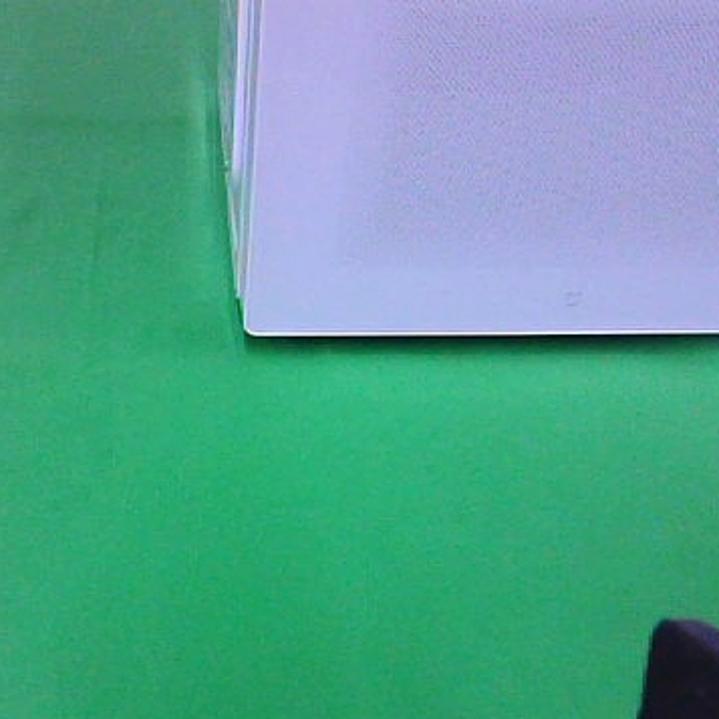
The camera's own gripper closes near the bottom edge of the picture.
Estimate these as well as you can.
The planar move that aligns the end effector with the microwave at [574, 160] is 6.3 inches to the right and 1.1 inches up.
Along the tool axis, the microwave at [574, 160] sits beyond the tool tip by 15.0 inches.
